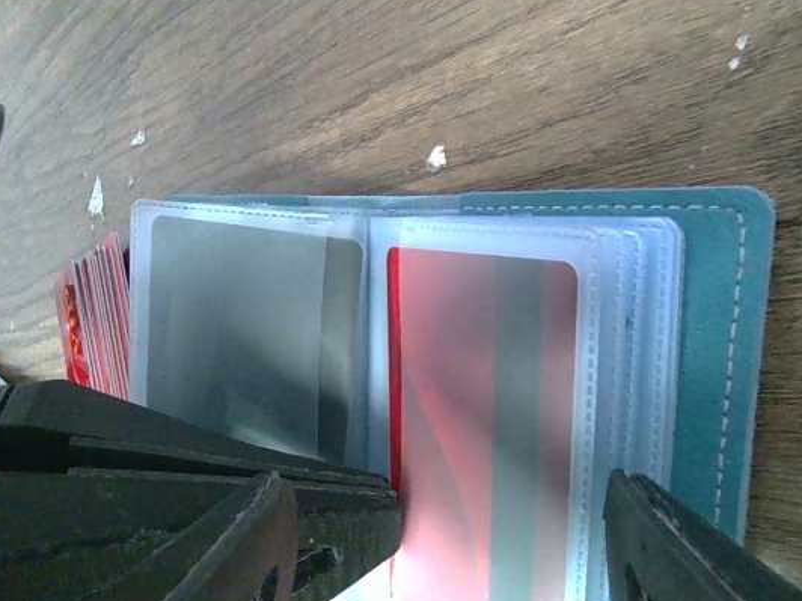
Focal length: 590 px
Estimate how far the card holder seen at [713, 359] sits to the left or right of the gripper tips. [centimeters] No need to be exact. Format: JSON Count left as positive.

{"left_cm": -4}

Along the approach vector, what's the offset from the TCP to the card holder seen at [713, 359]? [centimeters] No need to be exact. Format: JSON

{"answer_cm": 1}

